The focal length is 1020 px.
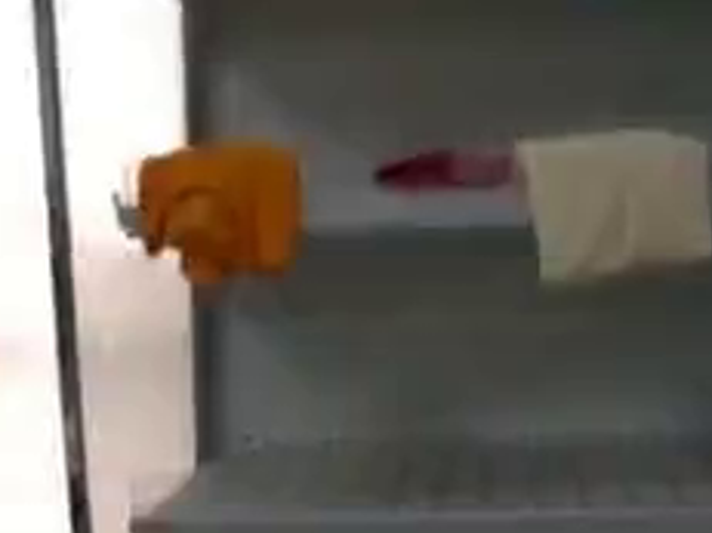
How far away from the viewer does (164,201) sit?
119.1cm

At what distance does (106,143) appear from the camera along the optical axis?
1.816m

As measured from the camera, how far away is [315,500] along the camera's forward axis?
1.218 metres

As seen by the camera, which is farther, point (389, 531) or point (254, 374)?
point (254, 374)

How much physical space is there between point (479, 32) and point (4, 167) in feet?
2.896

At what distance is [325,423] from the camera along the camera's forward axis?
1.543 meters

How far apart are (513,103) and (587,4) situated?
17.2 cm

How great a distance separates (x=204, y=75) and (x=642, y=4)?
2.138 feet

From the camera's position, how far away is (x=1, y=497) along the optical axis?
6.200ft

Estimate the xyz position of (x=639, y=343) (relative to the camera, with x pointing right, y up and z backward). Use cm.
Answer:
(41.4, -11.3, -146.3)

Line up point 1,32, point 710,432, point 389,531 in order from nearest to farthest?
point 389,531, point 710,432, point 1,32

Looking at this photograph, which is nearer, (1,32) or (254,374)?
(254,374)

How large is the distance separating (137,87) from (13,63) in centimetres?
23.7

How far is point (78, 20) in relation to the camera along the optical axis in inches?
71.56

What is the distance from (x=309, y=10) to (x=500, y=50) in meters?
0.286

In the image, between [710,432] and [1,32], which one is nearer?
[710,432]

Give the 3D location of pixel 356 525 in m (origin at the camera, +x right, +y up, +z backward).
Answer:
(0.001, -0.295, -1.143)

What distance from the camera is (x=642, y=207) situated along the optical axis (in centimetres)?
111.0

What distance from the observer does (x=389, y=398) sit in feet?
5.010

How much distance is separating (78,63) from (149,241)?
0.723 meters

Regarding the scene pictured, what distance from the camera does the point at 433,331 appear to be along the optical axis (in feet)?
4.967

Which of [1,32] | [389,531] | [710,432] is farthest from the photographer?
[1,32]

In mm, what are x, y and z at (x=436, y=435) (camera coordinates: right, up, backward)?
(122, -256, -1515)
